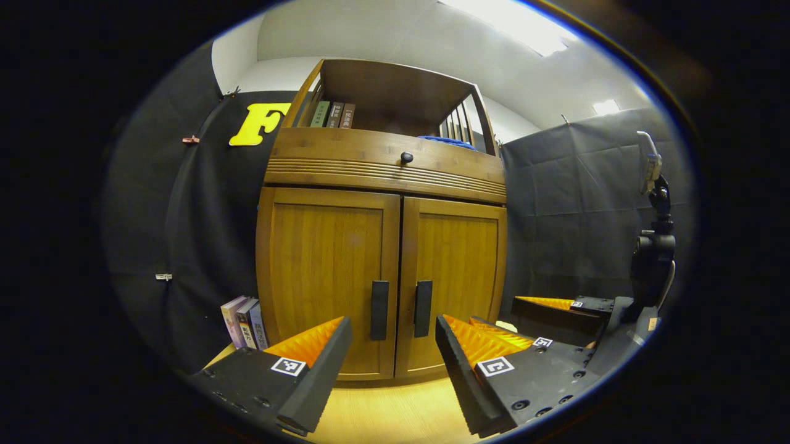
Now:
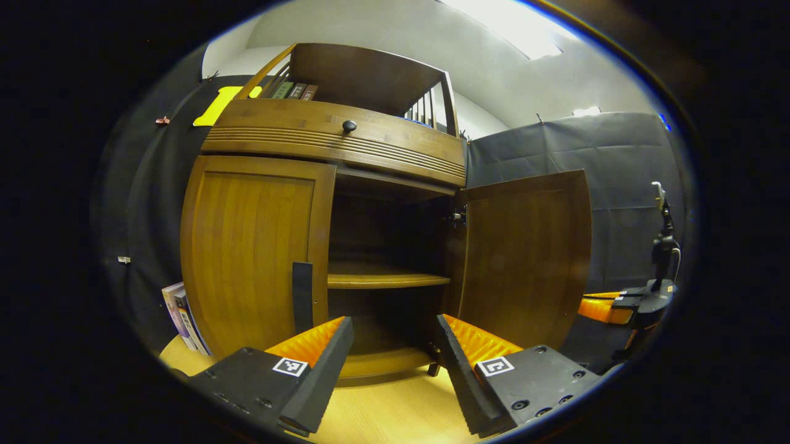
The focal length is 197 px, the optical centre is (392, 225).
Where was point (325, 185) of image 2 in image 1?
[392, 213]
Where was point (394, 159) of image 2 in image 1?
[448, 185]
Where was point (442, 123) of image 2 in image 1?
[478, 132]
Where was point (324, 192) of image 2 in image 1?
[392, 219]
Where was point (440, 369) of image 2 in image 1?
hidden
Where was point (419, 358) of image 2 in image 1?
hidden
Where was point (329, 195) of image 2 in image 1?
[397, 221]
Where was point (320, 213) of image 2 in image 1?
[391, 238]
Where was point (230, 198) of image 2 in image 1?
[304, 228]
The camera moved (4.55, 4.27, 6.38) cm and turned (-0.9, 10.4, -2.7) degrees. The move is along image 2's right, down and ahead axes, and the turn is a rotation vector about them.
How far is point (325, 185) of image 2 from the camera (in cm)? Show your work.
Same point in image 1: (392, 213)
Lens distortion: too large to triangulate
Depth ≈ 30.8 cm
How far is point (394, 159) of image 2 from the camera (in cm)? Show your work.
Same point in image 1: (448, 185)
Lens distortion: too large to triangulate
Depth ≈ 35.8 cm
